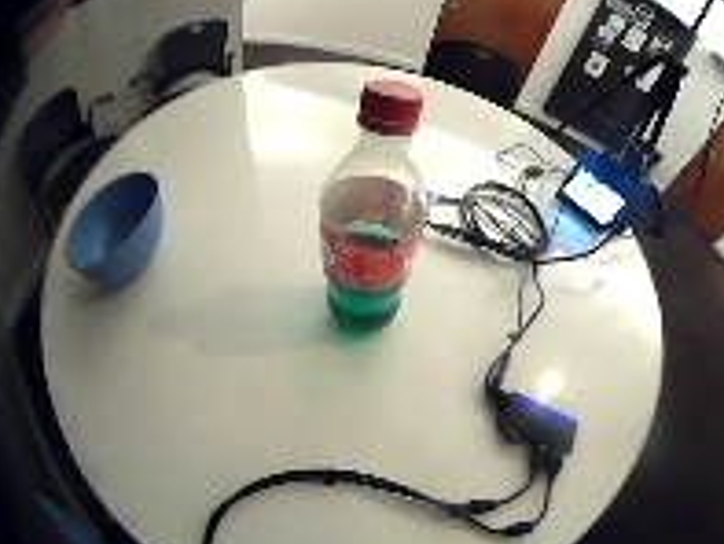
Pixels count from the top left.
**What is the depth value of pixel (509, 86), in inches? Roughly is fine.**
roughly 44 inches

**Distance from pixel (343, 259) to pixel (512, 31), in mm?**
roughly 3558 millimeters

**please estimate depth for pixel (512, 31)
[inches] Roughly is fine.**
roughly 82 inches

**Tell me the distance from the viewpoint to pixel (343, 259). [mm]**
roughly 212 millimeters

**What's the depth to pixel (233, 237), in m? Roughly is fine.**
roughly 0.37 meters

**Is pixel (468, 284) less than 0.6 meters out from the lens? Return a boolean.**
true

